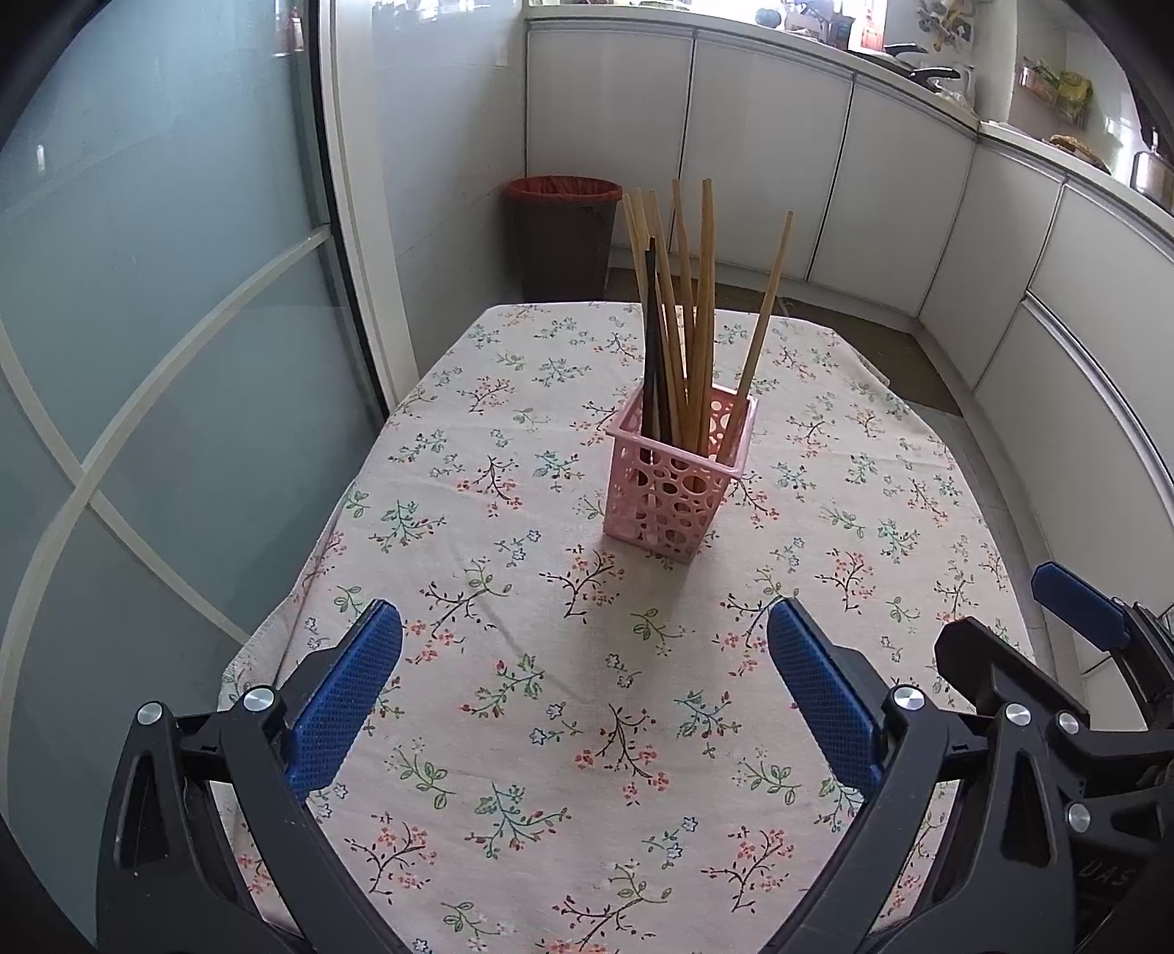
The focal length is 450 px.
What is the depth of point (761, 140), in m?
0.812
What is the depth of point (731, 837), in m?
0.188
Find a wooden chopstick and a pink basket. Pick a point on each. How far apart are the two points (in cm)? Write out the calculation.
Wooden chopstick: pixel (735, 422), depth ≈ 26.9 cm
Pink basket: pixel (666, 494), depth ≈ 26.7 cm
Difference across the image ≈ 6.3 cm
Depth difference = 26.9 - 26.7 = 0.2 cm
Distance = √(difference across the image² + depth difference²) = √(6.3² + 0.2²) = 6.3 cm
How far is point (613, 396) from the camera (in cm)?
42.3
